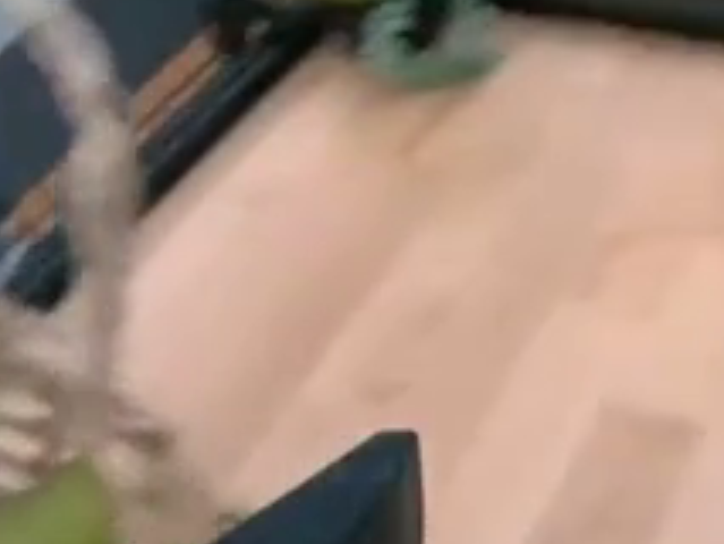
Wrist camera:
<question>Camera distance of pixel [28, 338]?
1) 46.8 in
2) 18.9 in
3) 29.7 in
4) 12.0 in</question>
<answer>4)</answer>
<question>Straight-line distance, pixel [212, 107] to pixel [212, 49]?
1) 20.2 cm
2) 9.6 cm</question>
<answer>2)</answer>
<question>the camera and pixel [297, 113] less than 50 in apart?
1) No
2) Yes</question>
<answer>2)</answer>
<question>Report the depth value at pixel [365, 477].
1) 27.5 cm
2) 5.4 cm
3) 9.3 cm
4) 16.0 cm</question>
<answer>3)</answer>
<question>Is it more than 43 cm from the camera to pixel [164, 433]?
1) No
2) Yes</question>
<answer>1)</answer>
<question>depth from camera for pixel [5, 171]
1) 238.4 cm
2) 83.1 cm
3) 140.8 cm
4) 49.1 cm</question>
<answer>1)</answer>
